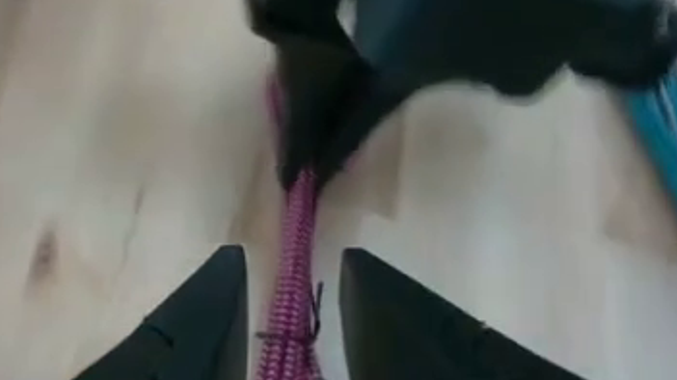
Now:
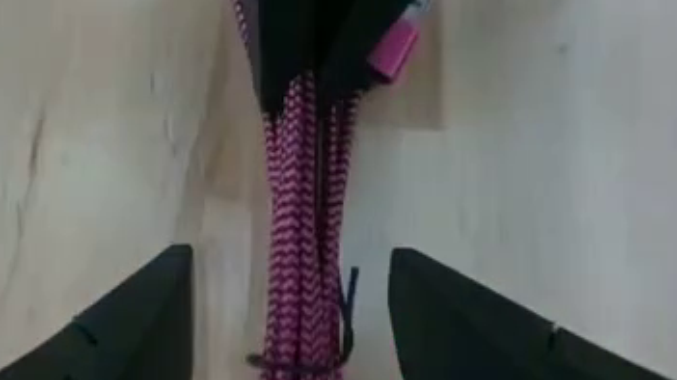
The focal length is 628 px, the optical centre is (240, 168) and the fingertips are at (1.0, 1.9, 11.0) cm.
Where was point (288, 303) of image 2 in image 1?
[285, 300]
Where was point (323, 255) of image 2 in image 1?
[308, 275]
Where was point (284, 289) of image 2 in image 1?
[284, 291]
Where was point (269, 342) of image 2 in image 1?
[271, 323]
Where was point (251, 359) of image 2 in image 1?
[259, 334]
